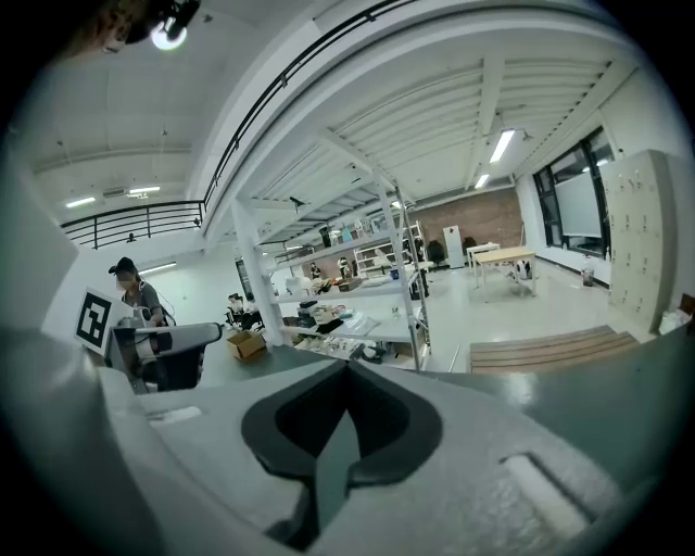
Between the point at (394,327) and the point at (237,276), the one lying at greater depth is the point at (237,276).
